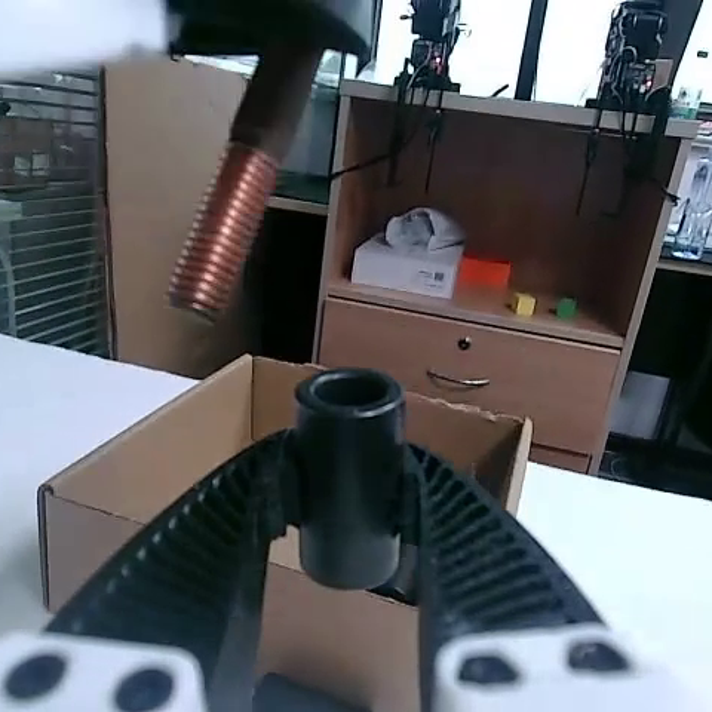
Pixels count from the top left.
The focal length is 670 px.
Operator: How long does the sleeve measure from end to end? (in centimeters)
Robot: 4.5 centimeters
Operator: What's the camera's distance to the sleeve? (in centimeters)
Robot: 12.2 centimeters
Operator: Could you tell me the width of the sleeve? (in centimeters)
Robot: 2.1 centimeters
